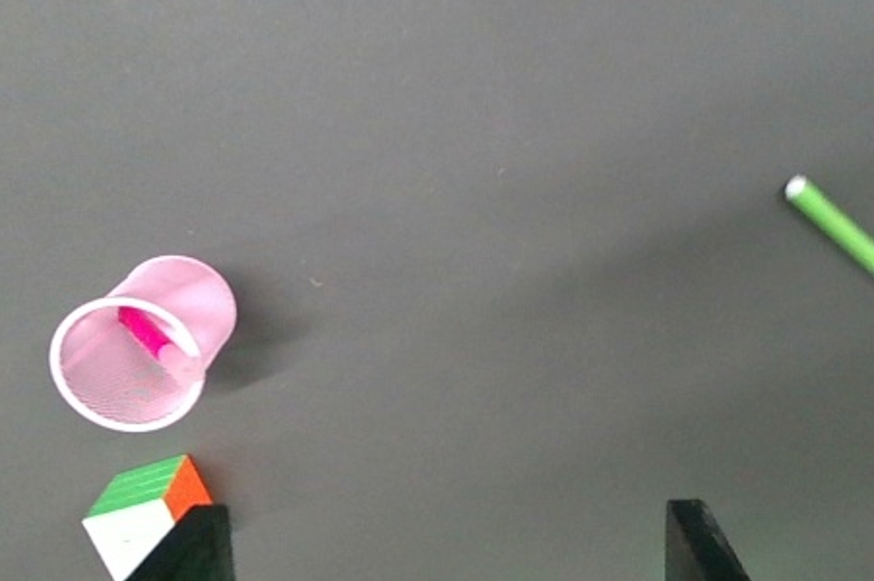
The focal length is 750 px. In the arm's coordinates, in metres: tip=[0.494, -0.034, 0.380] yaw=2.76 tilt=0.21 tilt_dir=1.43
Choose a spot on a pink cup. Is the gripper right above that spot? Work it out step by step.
Pink cup: pixel (132, 353)
Where the gripper would land: (455, 199)
Gap right in the image ≈ -0.226 m
Gap up in the image ≈ -0.092 m
Image right, in the arm's axes = (cos(yaw), sin(yaw)) = (cos(2.76), sin(2.76)) = (-0.928, 0.372)
Image up, in the arm's axes = (-sin(yaw), cos(yaw)) = (-0.372, -0.928)
Move = gap right × image right + gap up × image up = -0.226 × (-0.928, 0.372) + (-0.092) × (-0.372, -0.928) = (0.244, 0.001) m
Goal = tip + move = (0.494, -0.034) + (0.244, 0.001) = (0.738, -0.033) m
Length of the move = √(0.244² + 0.001²) = 0.244 m
Lined up (within 0.02 m)? 0.244 ≥ 0.02, so no
